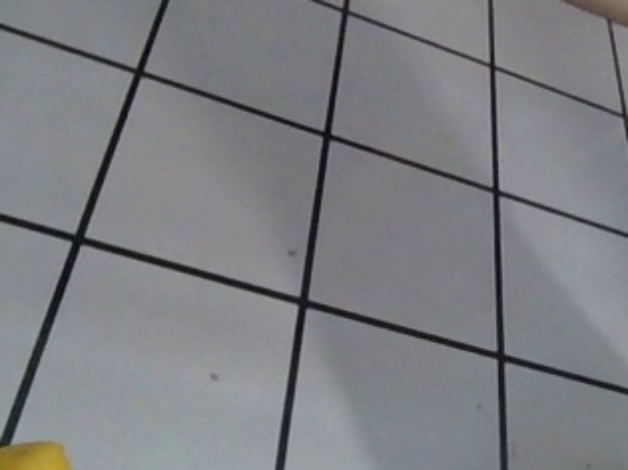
distant one of the point at (423, 351), the point at (224, 421):
the point at (423, 351)
more distant of the point at (401, 192) / the point at (513, 457):
the point at (401, 192)
the point at (423, 351) → the point at (523, 287) length:
75 millimetres
the point at (523, 287) depth:
401 millimetres
viewer distance to the point at (134, 82):
384 millimetres
camera-to-point at (208, 14) distance:
425 millimetres
